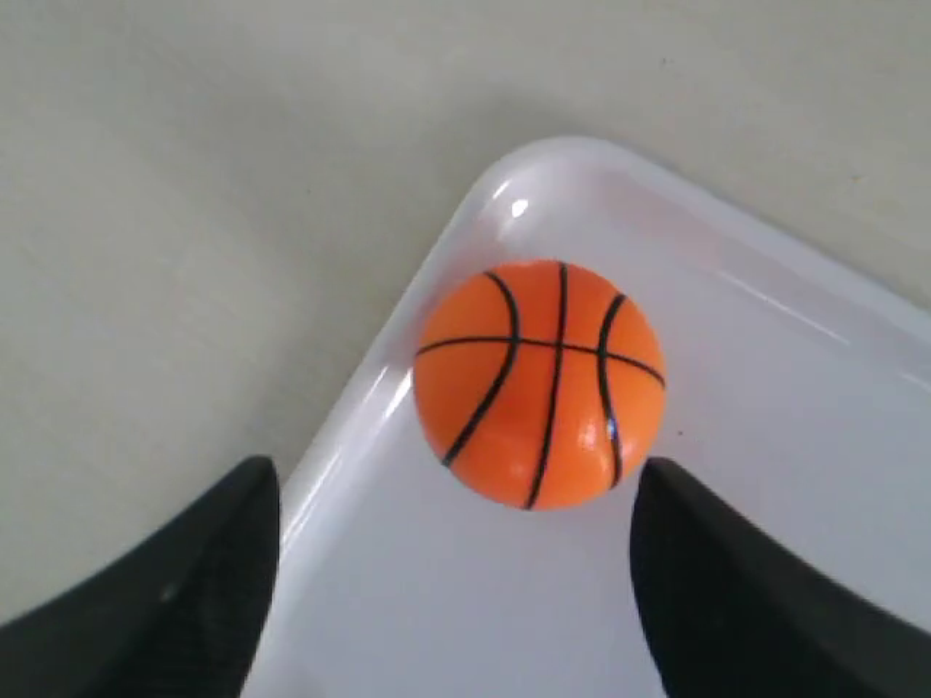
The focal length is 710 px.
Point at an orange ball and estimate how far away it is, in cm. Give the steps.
Position in the image: (538, 381)
Edge pixels: (414, 397), (663, 372)
Size in pixels = √((663 − 414)² + (397 − 372)²) = 250 px
Physical size ≈ 5.6 cm
Distance from the camera = focal length × physical size ÷ size in pixels = 710 × 5.6 ÷ 250 = 15.9 cm
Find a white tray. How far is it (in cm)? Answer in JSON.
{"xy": [786, 482], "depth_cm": 18.6}
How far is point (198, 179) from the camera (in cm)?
22.6
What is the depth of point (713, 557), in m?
0.088
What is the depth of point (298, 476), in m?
0.210
